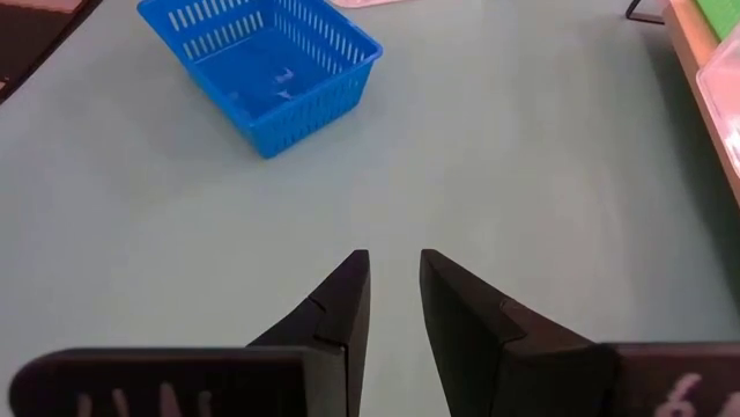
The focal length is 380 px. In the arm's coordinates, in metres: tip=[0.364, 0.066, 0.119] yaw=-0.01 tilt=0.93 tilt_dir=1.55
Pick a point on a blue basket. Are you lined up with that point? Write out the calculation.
Blue basket: pixel (275, 56)
Where the gripper would land if it went straight down: (383, 357)
Gap right in the image ≈ -0.089 m
Gap up in the image ≈ 0.239 m
Image right, in the arm's axes = (cos(yaw), sin(yaw)) = (cos(-0.01), sin(-0.01)) = (1.000, -0.010)
Image up, in the arm's axes = (-sin(yaw), cos(yaw)) = (0.010, 1.000)
Move = gap right · image right + gap up · image up = -0.089 · (1.000, -0.010) + 0.239 · (0.010, 1.000) = (-0.087, 0.240) m
Target = tip + move = (0.364, 0.066) + (-0.087, 0.240) = (0.277, 0.306) m
Distance to move = √((-0.087)² + 0.240²) = 0.255 m
Lined up (within 0.02 m)? 0.255 ≥ 0.02, so no
